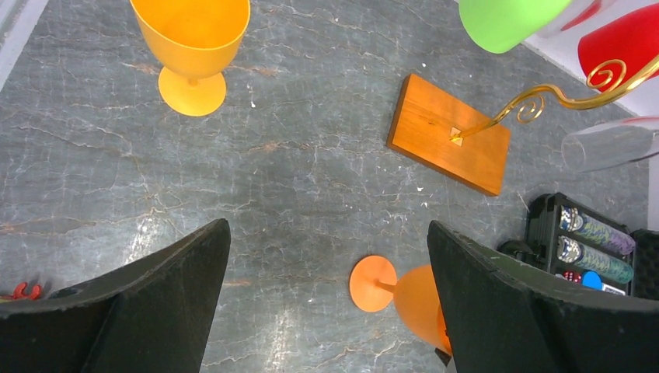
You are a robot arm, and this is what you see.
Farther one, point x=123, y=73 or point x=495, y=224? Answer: Point x=495, y=224.
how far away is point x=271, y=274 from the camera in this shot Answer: 407 millimetres.
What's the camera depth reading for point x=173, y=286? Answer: 95 millimetres.
